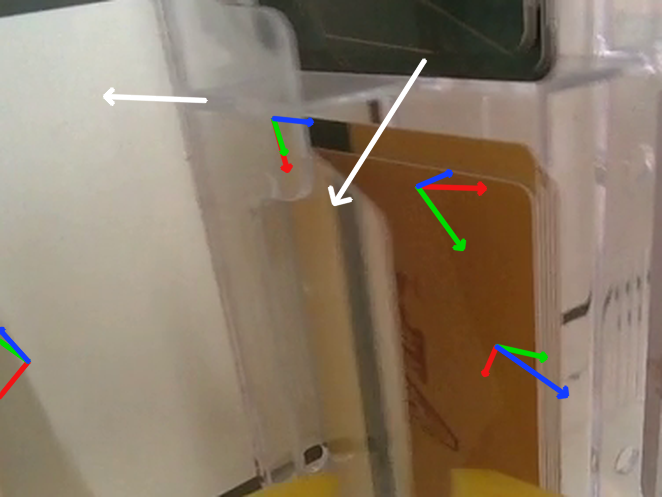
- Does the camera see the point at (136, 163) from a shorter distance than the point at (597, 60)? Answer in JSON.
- {"value": true}
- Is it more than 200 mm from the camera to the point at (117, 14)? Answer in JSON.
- {"value": false}
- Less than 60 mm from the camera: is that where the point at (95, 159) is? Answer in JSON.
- {"value": false}
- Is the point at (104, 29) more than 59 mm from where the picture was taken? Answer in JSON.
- {"value": true}
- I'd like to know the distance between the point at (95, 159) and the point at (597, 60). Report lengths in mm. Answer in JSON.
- {"value_mm": 117}
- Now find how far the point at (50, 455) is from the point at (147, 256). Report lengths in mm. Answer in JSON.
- {"value_mm": 38}
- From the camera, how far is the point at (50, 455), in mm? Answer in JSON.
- {"value_mm": 122}
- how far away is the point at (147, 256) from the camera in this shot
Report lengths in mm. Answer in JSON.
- {"value_mm": 122}
